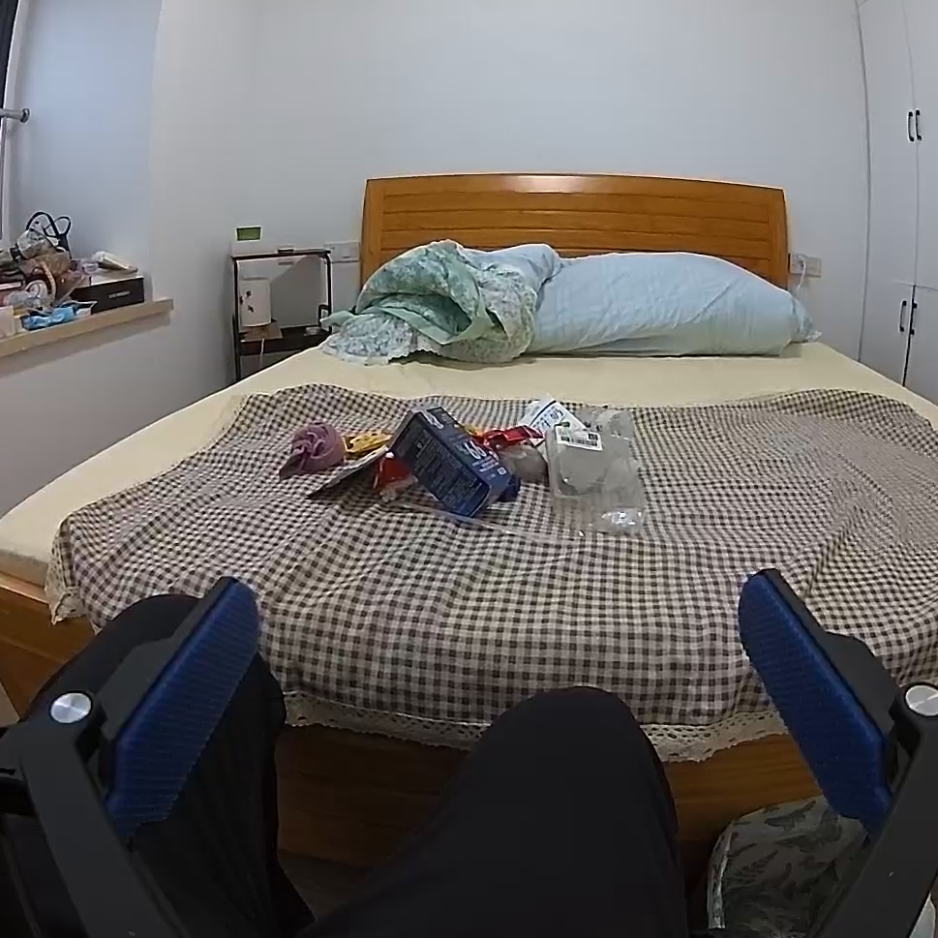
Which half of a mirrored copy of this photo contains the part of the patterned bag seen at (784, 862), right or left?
Left
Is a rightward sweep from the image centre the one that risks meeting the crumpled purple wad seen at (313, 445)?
No
